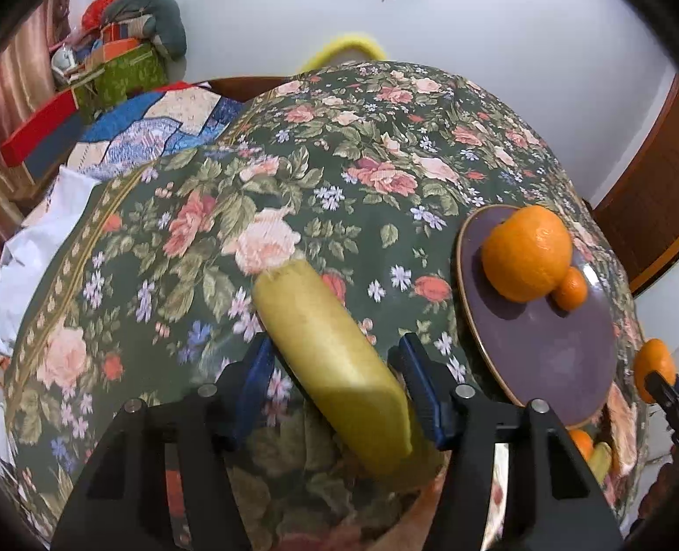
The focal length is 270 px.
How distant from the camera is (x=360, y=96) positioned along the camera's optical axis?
0.371 meters

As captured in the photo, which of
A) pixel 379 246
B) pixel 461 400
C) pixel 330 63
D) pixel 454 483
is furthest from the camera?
pixel 330 63

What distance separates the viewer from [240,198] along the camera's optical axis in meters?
0.160

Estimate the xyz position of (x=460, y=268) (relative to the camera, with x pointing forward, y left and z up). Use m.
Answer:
(0.156, -0.076, 0.004)

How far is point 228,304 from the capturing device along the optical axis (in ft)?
0.411

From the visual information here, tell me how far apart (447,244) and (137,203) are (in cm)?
25.5

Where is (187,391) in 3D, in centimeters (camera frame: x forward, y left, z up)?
(9.9, 6.8, -5.3)

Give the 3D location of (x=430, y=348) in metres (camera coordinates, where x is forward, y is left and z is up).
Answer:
(0.136, -0.049, -0.039)

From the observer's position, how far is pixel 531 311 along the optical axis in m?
0.165

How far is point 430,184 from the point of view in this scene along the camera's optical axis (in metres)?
0.229

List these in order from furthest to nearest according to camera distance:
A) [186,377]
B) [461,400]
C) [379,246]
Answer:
[379,246] → [186,377] → [461,400]

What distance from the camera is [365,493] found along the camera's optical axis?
0.290 ft

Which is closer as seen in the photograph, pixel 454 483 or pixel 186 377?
pixel 454 483

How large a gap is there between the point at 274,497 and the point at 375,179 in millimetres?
230

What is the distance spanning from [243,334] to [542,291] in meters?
0.171

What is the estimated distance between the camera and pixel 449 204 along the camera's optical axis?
21.0 centimetres

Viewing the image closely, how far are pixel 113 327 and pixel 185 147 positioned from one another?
0.541 m

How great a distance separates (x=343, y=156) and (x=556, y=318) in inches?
8.97

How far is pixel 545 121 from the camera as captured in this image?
107.1 centimetres

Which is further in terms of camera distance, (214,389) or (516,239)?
(516,239)

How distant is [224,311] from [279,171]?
10.8 centimetres

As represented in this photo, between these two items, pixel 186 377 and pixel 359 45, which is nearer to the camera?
pixel 186 377

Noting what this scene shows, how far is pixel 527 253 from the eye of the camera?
0.124m
